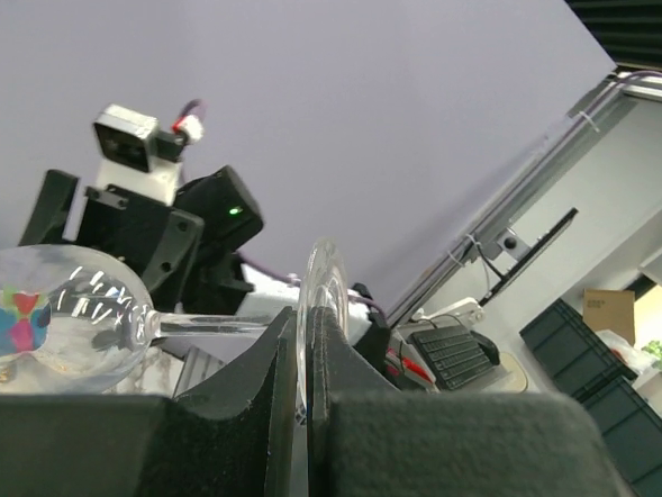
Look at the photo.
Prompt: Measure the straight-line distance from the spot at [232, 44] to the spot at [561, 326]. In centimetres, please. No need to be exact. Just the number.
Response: 257

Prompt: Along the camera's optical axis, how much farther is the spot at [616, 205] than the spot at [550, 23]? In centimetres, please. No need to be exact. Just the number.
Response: 209

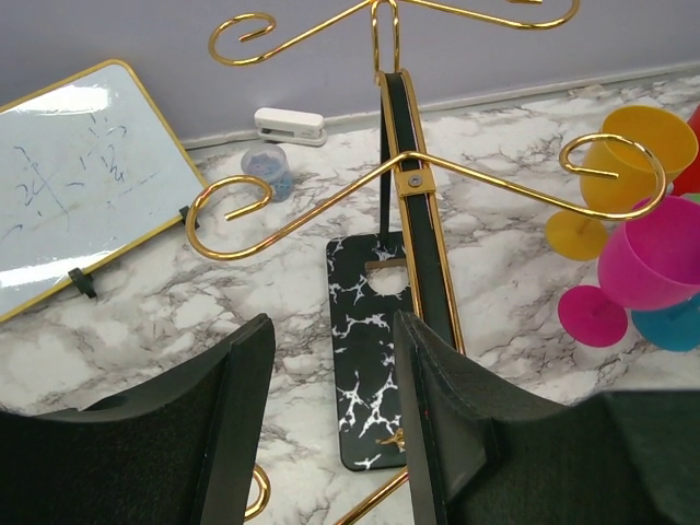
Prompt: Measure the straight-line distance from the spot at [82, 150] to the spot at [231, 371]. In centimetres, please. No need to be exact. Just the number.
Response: 55

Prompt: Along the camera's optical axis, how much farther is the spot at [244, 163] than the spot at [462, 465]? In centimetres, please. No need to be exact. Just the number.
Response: 49

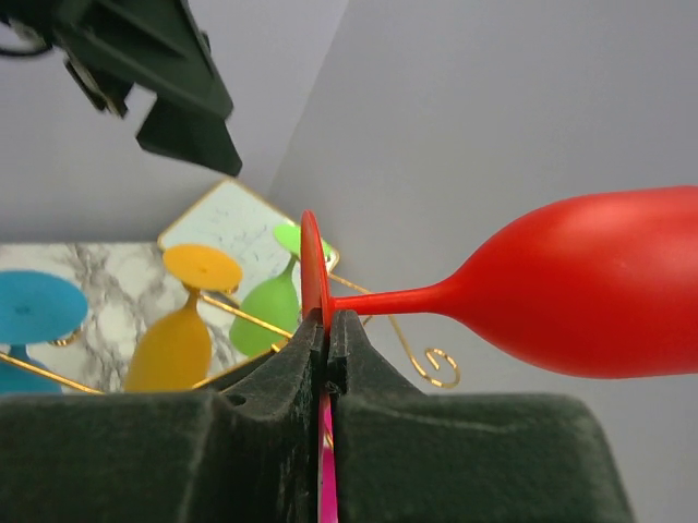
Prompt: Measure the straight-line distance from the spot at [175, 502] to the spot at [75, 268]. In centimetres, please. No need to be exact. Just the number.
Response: 80

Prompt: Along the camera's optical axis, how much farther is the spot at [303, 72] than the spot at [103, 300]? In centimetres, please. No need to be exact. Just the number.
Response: 18

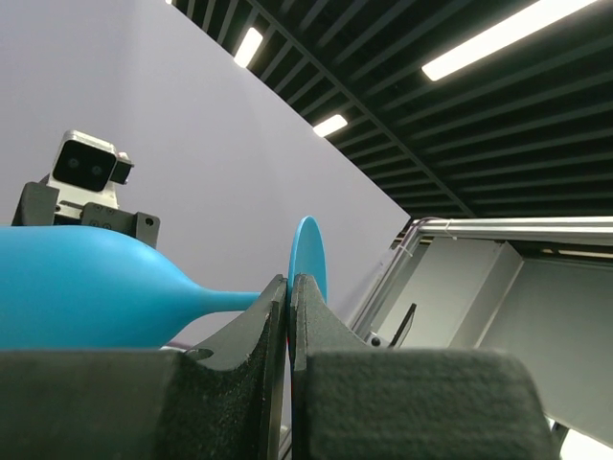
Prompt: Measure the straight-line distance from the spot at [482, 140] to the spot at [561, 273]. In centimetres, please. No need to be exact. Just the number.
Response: 124

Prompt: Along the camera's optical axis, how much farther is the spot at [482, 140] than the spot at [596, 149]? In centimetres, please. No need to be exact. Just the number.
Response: 46

